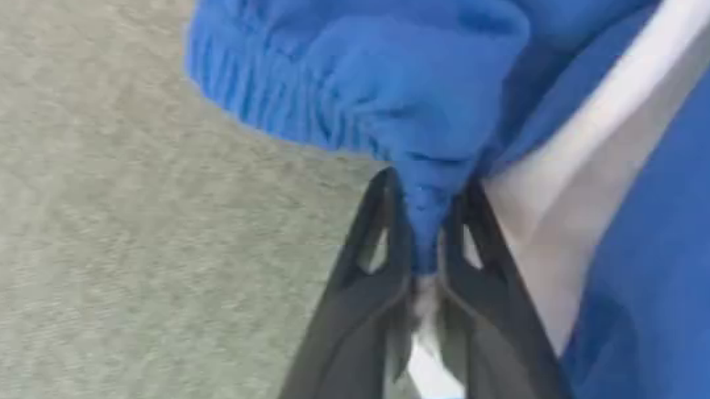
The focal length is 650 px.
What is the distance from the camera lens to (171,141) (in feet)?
0.494

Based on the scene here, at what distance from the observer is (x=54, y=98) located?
0.163 metres

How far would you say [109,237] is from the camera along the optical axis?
157 mm

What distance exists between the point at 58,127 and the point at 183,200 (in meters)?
0.039

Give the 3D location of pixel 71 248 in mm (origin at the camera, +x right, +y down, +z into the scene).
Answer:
(-64, 10, 161)

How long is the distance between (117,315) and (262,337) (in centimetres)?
3.5

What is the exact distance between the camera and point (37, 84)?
164 millimetres

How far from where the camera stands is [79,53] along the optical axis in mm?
160

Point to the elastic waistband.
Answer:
(269, 83)

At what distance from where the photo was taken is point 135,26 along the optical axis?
0.154 m

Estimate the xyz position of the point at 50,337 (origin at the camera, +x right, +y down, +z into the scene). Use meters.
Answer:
(-0.068, 0.030, 0.164)

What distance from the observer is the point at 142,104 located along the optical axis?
0.153 metres

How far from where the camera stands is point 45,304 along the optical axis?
0.539 ft
